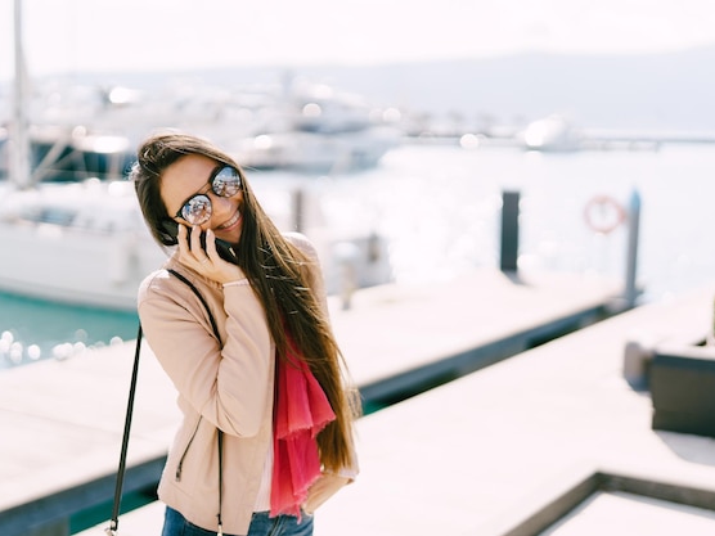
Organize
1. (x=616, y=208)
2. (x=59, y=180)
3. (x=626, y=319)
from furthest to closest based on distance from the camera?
(x=59, y=180) > (x=616, y=208) > (x=626, y=319)

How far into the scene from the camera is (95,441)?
6.40 meters

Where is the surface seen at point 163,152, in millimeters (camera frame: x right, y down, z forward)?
(-444, -265, 2205)

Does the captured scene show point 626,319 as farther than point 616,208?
No

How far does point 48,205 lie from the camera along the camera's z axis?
2148 centimetres

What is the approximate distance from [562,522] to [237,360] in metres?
2.68

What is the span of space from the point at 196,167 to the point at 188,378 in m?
0.48

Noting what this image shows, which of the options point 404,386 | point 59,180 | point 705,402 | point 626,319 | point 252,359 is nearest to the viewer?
point 252,359

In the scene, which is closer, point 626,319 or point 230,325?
point 230,325

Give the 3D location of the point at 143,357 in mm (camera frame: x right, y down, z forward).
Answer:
(-2018, 849, 9065)

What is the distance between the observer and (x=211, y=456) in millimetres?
2293

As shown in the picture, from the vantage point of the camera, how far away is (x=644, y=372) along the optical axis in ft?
25.3

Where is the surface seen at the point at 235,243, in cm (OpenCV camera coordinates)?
(-29, -6, 229)

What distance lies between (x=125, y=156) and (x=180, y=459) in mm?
46522

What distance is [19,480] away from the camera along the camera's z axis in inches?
209

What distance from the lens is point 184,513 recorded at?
7.58 feet

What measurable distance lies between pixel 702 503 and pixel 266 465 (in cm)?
293

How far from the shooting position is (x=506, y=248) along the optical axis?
47.0ft

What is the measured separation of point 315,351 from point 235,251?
1.04ft

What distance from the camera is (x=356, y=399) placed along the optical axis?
2.97 metres

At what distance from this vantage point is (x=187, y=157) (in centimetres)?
221

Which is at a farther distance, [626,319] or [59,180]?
[59,180]

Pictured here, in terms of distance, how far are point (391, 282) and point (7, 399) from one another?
1337 centimetres
